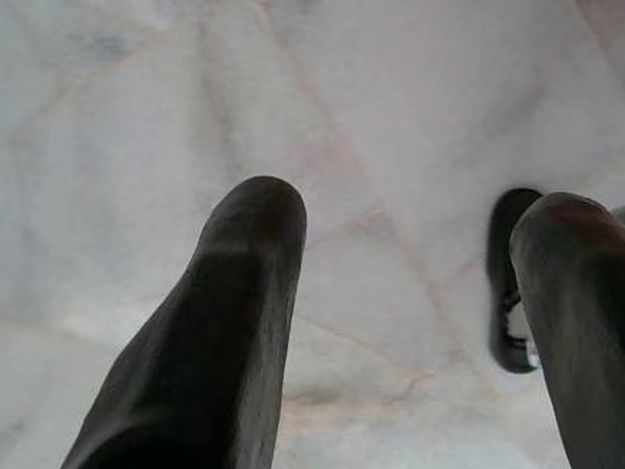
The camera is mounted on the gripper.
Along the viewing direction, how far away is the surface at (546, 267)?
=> 8.8 cm
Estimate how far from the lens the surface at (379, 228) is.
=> 64.1 cm
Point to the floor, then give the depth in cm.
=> (78, 109), 70.3 cm
